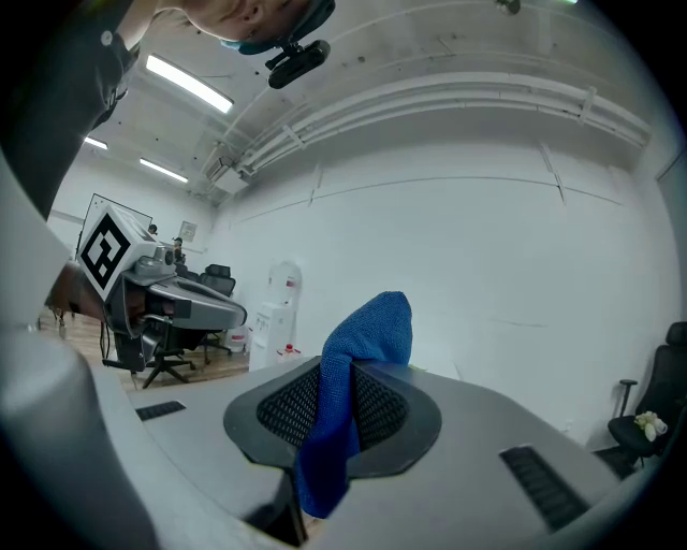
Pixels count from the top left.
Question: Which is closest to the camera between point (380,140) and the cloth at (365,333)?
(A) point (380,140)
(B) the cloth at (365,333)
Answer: B

